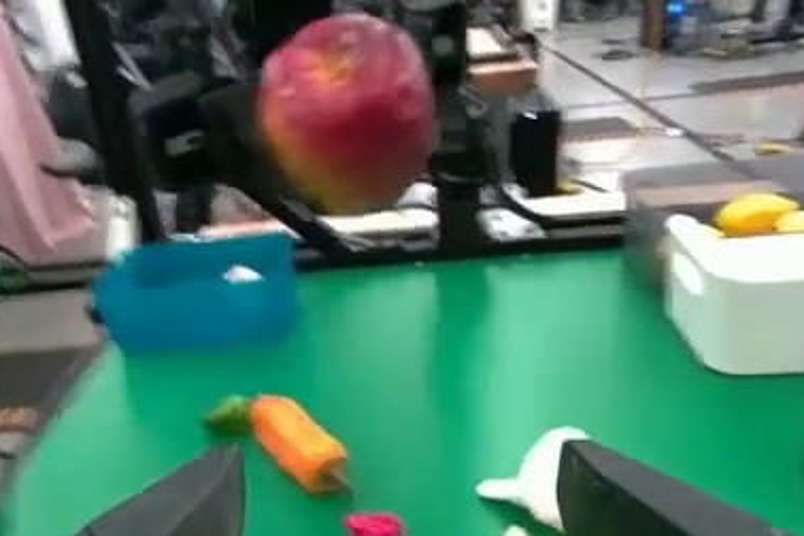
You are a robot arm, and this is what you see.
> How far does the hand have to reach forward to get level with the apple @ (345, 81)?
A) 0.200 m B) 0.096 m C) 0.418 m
A) 0.200 m
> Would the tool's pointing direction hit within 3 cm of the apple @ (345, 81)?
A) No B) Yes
A) No
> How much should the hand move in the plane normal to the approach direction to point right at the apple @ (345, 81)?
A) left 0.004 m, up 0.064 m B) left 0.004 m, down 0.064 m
A) left 0.004 m, up 0.064 m
